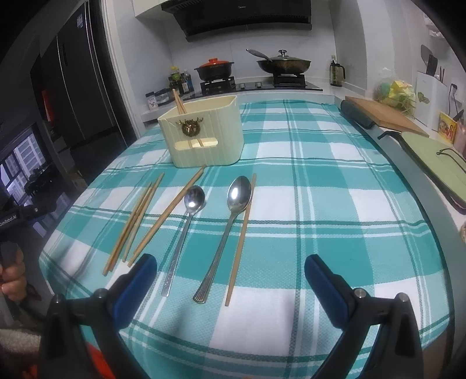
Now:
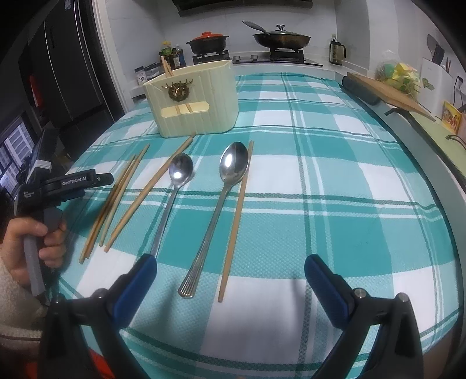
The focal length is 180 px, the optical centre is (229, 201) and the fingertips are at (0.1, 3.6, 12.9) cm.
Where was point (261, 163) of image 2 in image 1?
[262, 193]
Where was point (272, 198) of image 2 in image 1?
[270, 224]
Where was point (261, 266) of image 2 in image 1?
[259, 279]
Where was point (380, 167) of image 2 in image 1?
[370, 191]
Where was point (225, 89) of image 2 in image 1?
[231, 125]
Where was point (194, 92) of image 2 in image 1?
[204, 129]
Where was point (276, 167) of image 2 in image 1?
[274, 197]
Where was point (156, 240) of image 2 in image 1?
[175, 258]
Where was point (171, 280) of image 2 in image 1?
[187, 289]
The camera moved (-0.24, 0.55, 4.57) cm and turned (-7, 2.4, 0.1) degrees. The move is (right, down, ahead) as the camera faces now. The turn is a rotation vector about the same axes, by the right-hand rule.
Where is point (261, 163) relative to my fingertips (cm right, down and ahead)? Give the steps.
Match in image 1: (262, 193)
Lens distortion: small
Corrected for the turn = (262, 193) rotated by (7, -2.4, -0.1) degrees = (255, 171)
Disparity in y = 171 - 163 = 8 px, too small to triangulate
Depth by eye ~ 24.4 cm
Right of the camera ~ 4.4 cm
Down from the camera ~ -5.4 cm
From the fingertips = (right, down, depth) - fingertips = (4.4, -5.4, 24.4) - (0.1, 3.6, 12.9) = (4.3, -9.0, 11.5) cm
Is that point where the fingertips would close? no
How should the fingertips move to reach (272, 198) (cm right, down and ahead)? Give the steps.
Match in image 1: (270, 224)
Lens distortion: small
Corrected for the turn = (270, 224) rotated by (7, -2.4, -0.1) degrees = (262, 202)
Disparity in x = 262 - 272 = -10 px
Pixels from centre = 262 - 229 = 33 px
Depth = (focal length * move right - pixels from centre * move ahead) / disparity = (180 * (-0.24) - 33 * 4.57) / (-10) = (-43.2 - 150.81) / (-10) = -194.01 / (-10) = 19.4 cm
Right of the camera = (x - centre x) * depth / focal length = (272 - 229) * 19.4 / 180 = 4.6 cm
Down from the camera = (y - centre y) * depth / focal length = (198 - 201) * 19.4 / 180 = -0.3 cm
From the fingertips = (right, down, depth) - fingertips = (4.6, -0.3, 19.4) - (0.1, 3.6, 12.9) = (4.5, -3.9, 6.5) cm
Is that point where the fingertips would close? no
